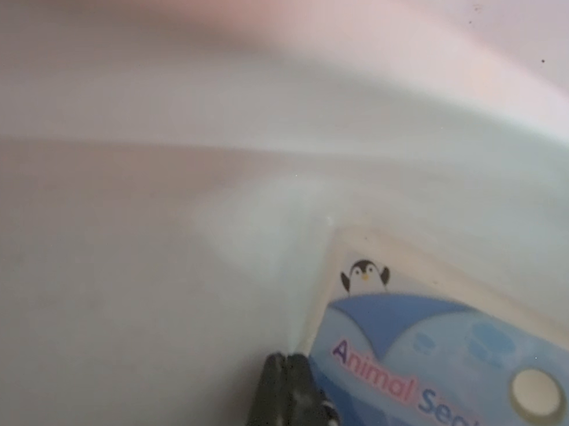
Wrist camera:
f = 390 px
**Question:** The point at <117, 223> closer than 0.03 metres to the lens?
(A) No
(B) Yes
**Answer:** A

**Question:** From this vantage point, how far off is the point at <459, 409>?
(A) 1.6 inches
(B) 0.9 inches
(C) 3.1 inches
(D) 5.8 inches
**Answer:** C

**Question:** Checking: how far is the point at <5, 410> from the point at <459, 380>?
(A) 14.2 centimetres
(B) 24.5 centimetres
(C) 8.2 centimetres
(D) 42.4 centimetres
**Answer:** C

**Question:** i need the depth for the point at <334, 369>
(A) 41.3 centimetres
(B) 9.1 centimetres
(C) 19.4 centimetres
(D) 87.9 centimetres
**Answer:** B

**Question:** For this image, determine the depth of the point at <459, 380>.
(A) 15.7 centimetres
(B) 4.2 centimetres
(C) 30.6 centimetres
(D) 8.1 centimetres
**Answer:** D

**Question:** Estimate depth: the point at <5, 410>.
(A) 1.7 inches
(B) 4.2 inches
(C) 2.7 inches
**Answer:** C

